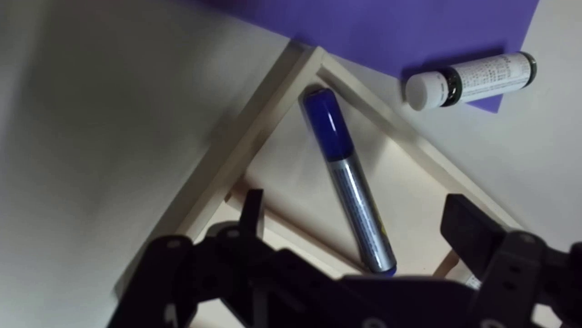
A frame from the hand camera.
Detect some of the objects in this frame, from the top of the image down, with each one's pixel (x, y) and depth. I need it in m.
1. purple paper sheet: [400, 39]; 0.202 m
2. small white-capped bottle: [470, 81]; 0.193 m
3. blue silver marker: [322, 110]; 0.182 m
4. wooden tray: [270, 146]; 0.192 m

